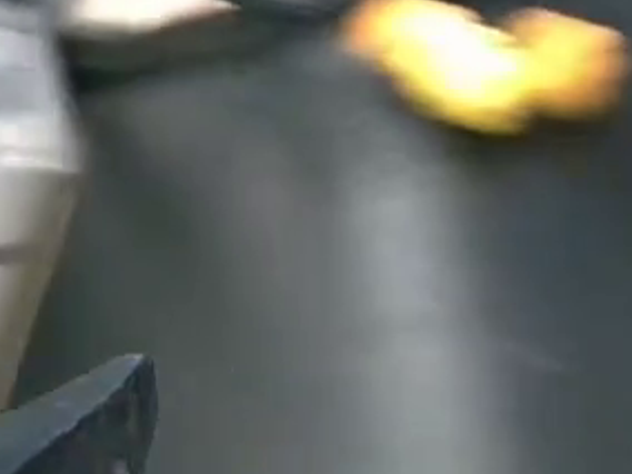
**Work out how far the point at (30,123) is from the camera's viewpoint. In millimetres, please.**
679 mm

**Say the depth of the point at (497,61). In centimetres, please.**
50.7 cm

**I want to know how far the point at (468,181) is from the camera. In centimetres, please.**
49.9 cm

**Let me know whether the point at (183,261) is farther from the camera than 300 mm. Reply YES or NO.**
YES

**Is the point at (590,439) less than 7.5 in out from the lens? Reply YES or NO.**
NO

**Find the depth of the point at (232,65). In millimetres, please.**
667 mm

